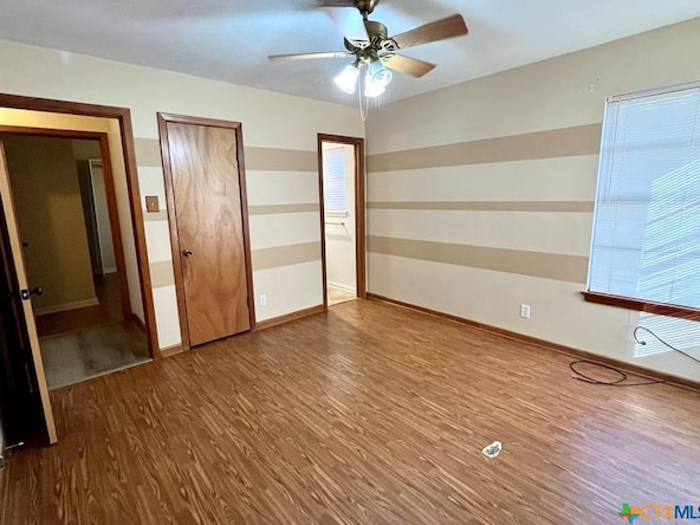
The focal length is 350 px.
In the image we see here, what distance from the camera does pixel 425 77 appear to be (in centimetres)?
323

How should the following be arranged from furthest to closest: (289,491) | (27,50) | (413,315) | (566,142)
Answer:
(413,315)
(566,142)
(27,50)
(289,491)

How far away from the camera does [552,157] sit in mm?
2954

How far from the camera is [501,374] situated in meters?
2.79

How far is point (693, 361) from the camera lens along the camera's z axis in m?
2.51

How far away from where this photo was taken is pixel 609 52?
8.46 ft

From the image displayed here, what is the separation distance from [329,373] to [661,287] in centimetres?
256

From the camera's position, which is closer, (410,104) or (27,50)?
(27,50)

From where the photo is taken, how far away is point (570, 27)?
2318 mm

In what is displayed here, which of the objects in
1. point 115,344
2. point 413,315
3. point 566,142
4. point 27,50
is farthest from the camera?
point 413,315

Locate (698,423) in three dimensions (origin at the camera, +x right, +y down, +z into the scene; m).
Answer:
(2.10, 0.97, 2.17)

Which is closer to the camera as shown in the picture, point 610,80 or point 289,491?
point 289,491

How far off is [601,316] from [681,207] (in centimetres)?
96

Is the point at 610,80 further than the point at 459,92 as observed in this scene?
No

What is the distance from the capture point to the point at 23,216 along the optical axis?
13.4ft

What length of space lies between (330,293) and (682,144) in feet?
12.9

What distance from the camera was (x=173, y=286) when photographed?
3158mm

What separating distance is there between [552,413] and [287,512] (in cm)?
173

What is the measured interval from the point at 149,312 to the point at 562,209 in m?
3.64

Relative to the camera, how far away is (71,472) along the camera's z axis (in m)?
1.87

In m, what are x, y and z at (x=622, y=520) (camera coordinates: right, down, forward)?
(1.18, 1.12, 1.57)

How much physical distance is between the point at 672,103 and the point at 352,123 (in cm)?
297

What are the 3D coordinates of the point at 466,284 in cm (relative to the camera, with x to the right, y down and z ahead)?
(123, 23, 373)
